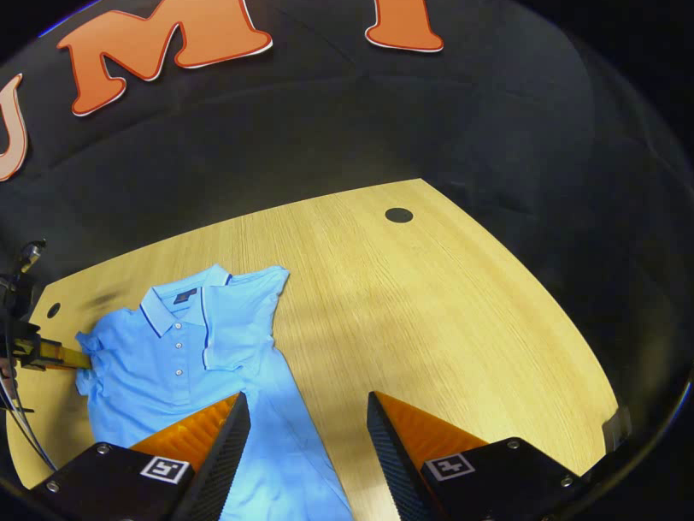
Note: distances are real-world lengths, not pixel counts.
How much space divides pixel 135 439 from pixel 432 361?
14.18 inches

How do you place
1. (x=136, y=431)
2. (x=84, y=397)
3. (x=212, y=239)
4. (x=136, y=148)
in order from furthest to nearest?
(x=212, y=239) > (x=136, y=148) > (x=84, y=397) > (x=136, y=431)

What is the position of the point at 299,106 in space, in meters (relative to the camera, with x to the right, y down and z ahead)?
(-0.066, -0.294, 0.387)

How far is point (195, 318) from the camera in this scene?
33.0 cm

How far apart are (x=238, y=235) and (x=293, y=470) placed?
17.83 inches

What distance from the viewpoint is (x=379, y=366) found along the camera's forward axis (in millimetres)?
273

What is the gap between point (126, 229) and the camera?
446mm

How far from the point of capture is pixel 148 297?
1.191 ft

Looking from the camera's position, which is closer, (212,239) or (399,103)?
(399,103)

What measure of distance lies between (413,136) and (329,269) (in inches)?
14.20

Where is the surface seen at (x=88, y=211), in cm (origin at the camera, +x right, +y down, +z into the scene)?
(-51.8, -13.3, 36.6)

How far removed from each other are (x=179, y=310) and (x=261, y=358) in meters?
0.181

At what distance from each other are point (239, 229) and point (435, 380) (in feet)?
1.495

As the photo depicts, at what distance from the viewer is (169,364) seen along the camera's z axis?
0.276 metres

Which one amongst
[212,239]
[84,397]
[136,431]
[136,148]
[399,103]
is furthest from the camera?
[212,239]

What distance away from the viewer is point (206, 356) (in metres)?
0.272

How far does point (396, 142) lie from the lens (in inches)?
20.05

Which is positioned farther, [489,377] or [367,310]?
[367,310]

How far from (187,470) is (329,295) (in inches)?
12.39

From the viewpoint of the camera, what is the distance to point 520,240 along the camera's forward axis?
0.627 meters

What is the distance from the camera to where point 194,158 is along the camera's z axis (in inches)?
15.65

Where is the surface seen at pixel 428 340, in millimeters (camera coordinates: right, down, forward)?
(97, 102, 294)
